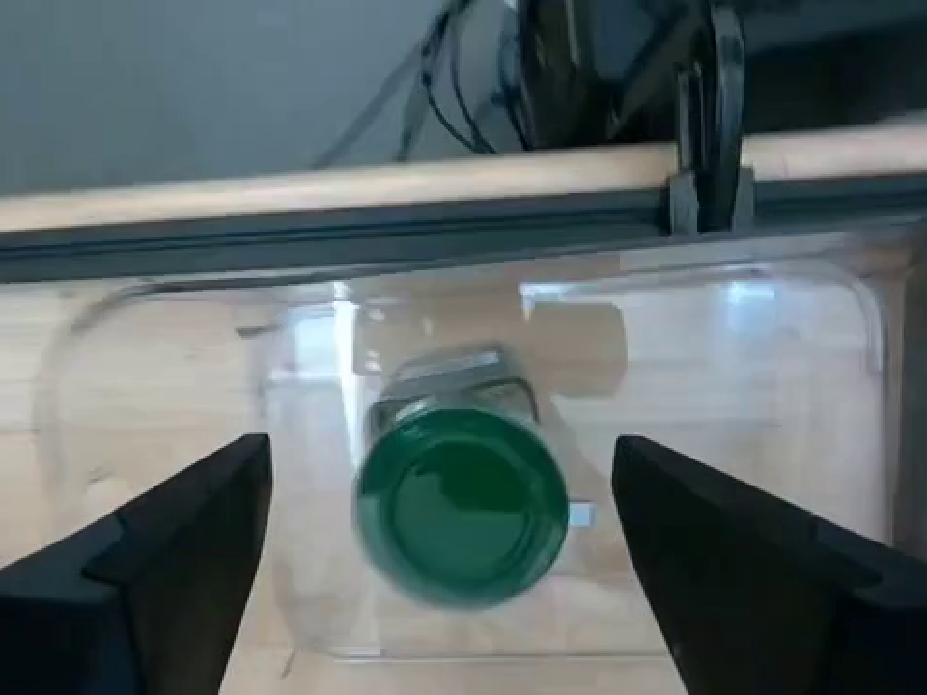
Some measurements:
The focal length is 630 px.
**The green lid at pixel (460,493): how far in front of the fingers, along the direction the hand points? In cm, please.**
~1.7 cm.

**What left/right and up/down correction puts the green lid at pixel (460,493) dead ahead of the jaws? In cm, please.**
Right by 0.6 cm; down by 1.8 cm.

